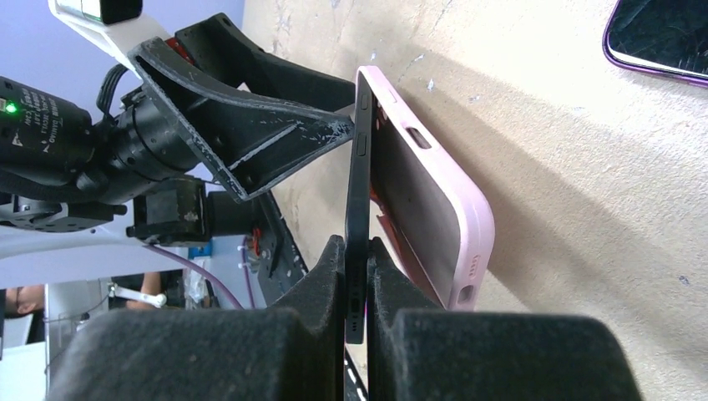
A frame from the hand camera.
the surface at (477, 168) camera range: 7.4 inches
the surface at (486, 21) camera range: 7.1 inches
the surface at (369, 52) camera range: 10.6 inches
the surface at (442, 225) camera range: 5.2 inches
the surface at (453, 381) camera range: 1.2 inches
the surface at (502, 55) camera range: 6.8 inches
